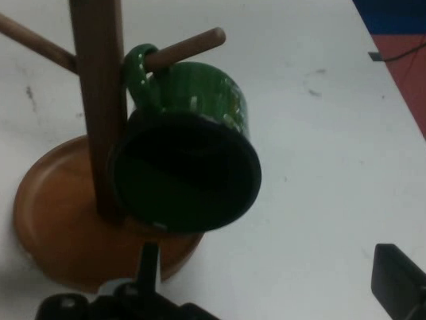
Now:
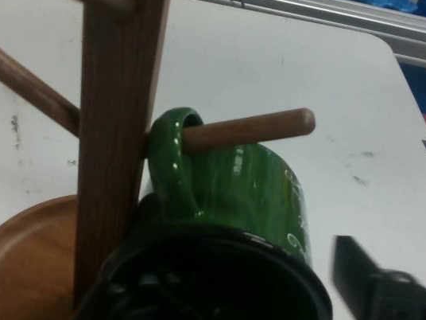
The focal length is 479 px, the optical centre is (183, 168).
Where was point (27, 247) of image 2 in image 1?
[57, 176]
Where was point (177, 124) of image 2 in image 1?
[140, 55]
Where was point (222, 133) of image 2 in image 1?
[169, 55]
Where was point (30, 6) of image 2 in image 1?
out of view
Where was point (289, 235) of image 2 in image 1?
[225, 114]
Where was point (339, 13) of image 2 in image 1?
out of view
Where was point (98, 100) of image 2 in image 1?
[84, 45]
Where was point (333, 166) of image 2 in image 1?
[291, 86]
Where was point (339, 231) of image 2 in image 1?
[298, 134]
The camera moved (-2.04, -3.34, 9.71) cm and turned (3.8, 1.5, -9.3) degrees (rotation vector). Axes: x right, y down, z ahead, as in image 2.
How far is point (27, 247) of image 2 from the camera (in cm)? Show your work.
Match in image 1: (57, 176)
Lens distortion: small
Without the rotation = (57, 176) rotated by (-3.8, -1.5, 9.3) degrees = (41, 186)
Parallax in y = 186 − 247 = -61 px
Pixels from centre = 186 − 168 = 18 px
Depth = (focal length × move down − pixels from centre × move ahead) / parallax = (479 × (-3.34) − 18 × 9.71) / (-61) = (-1599.86 − 174.78) / (-61) = -1774.64 / (-61) = 29.1 cm
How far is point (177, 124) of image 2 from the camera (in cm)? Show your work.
Match in image 1: (140, 55)
Lens distortion: small
Without the rotation = (140, 55) rotated by (-3.8, -1.5, 9.3) degrees = (144, 81)
Parallax in y = 81 − 124 = -43 px
Pixels from centre = 81 − 168 = -87 px
Depth = (focal length × move down − pixels from centre × move ahead) / parallax = (479 × (-3.34) − (-87) × 9.71) / (-43) = (-1599.86 − (-844.77)) / (-43) = -755.09 / (-43) = 17.6 cm
